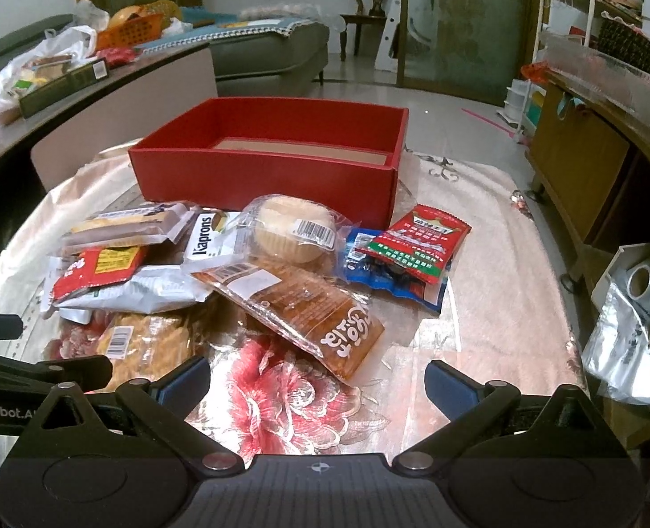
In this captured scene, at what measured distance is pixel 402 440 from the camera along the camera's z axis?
0.579 feet

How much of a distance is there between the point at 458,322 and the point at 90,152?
566mm

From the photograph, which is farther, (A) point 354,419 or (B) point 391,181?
(B) point 391,181

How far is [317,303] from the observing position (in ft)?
0.669

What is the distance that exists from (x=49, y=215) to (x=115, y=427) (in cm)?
42.3

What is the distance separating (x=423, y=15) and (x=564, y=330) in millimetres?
1908

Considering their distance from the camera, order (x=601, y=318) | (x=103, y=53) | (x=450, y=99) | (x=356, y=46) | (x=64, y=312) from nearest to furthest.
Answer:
1. (x=64, y=312)
2. (x=601, y=318)
3. (x=103, y=53)
4. (x=450, y=99)
5. (x=356, y=46)

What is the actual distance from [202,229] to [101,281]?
0.105 m

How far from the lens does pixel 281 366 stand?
0.212m

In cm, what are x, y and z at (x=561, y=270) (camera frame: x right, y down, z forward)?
(55.3, 0.5, 63.4)

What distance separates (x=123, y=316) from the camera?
0.670 ft

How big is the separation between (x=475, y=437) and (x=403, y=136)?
0.965 feet

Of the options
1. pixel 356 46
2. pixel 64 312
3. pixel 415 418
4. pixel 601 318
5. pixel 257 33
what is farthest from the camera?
pixel 356 46

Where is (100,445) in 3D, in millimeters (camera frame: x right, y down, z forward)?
(-45, 36, 48)

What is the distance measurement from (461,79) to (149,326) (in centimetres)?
196.5

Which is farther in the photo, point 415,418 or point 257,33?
point 257,33

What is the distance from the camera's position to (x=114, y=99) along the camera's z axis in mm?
441

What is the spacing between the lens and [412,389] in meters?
0.199

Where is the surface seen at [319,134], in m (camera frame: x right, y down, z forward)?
(-0.007, -0.178, 0.431)

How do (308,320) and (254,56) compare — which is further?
(254,56)

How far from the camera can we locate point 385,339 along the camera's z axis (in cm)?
22.5

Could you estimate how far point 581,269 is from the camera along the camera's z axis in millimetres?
554

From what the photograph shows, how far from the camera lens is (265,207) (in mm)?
256
